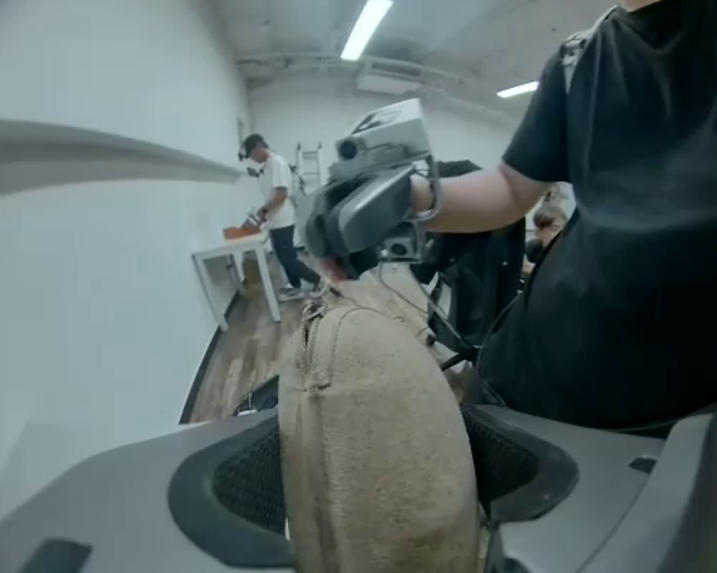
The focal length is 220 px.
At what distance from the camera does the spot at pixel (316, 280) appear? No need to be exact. 2.3 meters
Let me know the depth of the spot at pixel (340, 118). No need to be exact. 3.5 meters
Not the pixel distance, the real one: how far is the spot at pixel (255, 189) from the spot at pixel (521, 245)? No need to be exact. 4.5 meters
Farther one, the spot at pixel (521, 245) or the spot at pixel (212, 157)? The spot at pixel (212, 157)
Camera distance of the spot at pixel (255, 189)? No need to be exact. 3.9 meters
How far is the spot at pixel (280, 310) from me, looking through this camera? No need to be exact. 2.2 meters
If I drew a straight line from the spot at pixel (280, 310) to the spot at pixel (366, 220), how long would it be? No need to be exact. 2.3 meters
